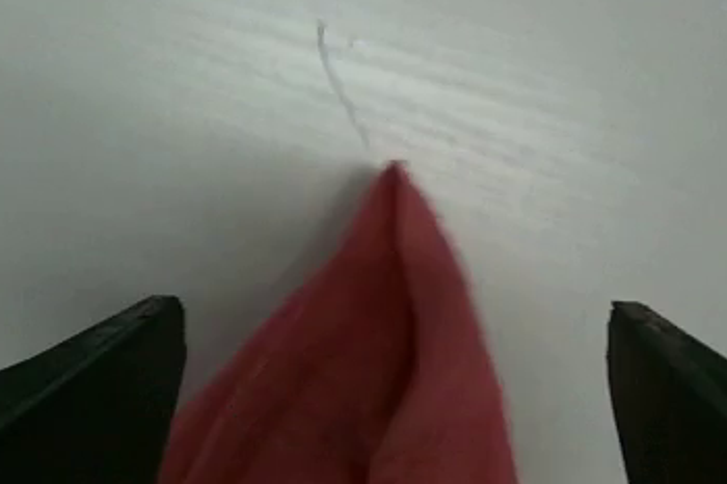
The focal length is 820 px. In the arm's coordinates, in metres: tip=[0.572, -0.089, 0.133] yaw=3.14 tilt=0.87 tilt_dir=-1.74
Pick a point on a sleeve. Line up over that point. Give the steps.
Sleeve: pixel (393, 187)
Spot straight below the gripper: (342, 270)
Gap right in the picture: about 0.016 m
Gap up in the picture: about 0.025 m
Picture right, in the arm's axes = (cos(yaw), sin(yaw)) = (cos(3.14), sin(3.14)) = (-1.000, 0.002)
Picture up, in the arm's axes = (-sin(yaw), cos(yaw)) = (-0.002, -1.000)
Move = gap right * picture right + gap up * picture up = 0.016 * (-1.000, 0.002) + 0.025 * (-0.002, -1.000) = (-0.016, -0.025) m
New position = tip + move = (0.572, -0.089) + (-0.016, -0.025) = (0.556, -0.114) m
Distance to move = sqrt((-0.016)^2 + (-0.025)^2) = 0.030 m
Lined up before moving (within 0.02 m)? 0.030 >= 0.02, so no
